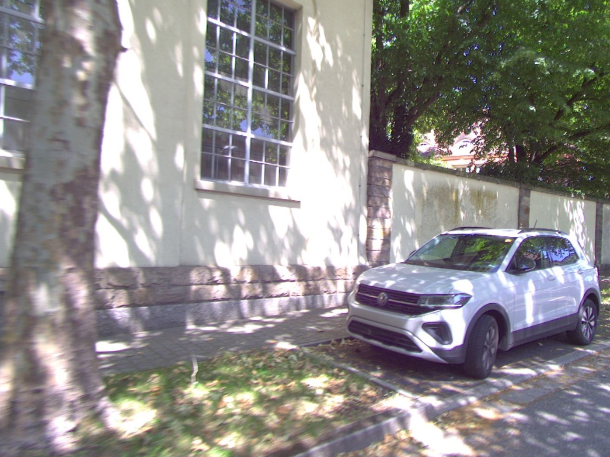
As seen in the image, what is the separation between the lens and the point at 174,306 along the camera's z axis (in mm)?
6282

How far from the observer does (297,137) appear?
25.7 ft

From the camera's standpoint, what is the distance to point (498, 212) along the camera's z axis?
1150 centimetres

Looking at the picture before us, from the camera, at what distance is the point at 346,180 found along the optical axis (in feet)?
27.5

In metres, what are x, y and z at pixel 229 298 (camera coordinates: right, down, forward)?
(-1.16, 1.05, 6.83)

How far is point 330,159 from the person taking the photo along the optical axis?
26.7ft

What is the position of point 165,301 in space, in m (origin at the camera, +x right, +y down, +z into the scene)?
(-1.94, 0.98, 6.23)

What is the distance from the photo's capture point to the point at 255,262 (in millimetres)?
7270

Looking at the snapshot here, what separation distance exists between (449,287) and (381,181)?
4.77m

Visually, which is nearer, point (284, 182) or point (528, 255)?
point (528, 255)

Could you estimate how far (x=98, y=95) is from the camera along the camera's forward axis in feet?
9.58

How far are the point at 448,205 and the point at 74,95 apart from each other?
882 cm

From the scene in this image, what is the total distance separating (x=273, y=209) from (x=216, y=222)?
3.49 feet

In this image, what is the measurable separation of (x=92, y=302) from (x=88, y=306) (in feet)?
0.19

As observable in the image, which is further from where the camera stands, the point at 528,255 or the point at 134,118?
the point at 134,118

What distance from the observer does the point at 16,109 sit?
18.9 ft

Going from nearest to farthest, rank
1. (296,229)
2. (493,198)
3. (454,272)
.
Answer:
(454,272) < (296,229) < (493,198)

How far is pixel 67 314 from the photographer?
549 centimetres

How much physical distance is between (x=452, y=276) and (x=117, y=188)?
4.41m

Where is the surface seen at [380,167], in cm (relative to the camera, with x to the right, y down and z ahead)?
(156, -120, 885)

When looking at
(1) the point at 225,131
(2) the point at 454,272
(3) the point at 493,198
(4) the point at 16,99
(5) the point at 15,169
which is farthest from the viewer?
(3) the point at 493,198

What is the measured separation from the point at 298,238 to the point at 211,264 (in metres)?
1.73

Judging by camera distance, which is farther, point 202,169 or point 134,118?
point 202,169
